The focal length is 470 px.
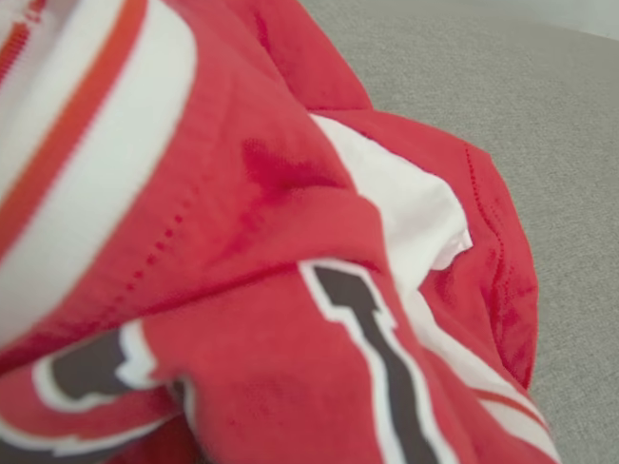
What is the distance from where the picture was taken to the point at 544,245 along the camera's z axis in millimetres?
201

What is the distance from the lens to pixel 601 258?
0.697 ft

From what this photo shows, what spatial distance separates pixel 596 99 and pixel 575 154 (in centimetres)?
6.5

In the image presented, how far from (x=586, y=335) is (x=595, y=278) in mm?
31

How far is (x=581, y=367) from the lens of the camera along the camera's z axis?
6.99 inches

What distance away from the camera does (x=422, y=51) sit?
0.793 feet

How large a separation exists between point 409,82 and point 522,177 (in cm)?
6.8

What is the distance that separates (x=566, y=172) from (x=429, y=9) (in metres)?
0.121

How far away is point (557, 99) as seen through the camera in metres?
0.263

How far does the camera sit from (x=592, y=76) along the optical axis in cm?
29.7

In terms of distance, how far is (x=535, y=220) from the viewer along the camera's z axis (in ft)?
0.677

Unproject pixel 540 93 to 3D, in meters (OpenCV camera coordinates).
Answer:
(0.125, -0.075, 0.259)

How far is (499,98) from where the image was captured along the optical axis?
242mm

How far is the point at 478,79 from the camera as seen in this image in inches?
9.66

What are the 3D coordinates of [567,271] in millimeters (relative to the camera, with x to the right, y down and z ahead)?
(111, 17, 199)

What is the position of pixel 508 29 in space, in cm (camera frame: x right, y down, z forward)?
(12.1, -12.2, 29.3)

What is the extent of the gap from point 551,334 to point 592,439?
41 millimetres

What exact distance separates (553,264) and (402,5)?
16.2cm
